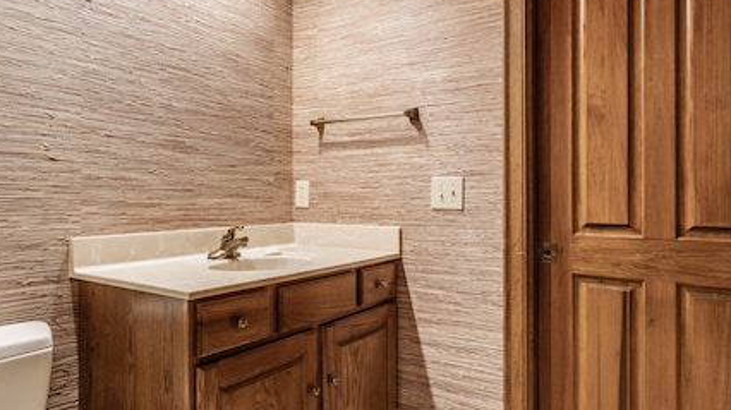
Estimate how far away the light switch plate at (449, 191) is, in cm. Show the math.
Opposite edges: (447, 175), (447, 211)
Physical size ≈ 13.2 cm
Apparent size = 211 − 175 = 36 px
Focal length ≈ 500 px
Distance = focal length × physical size ÷ apparent size = 500 × 13.2 ÷ 36 = 183.3 cm
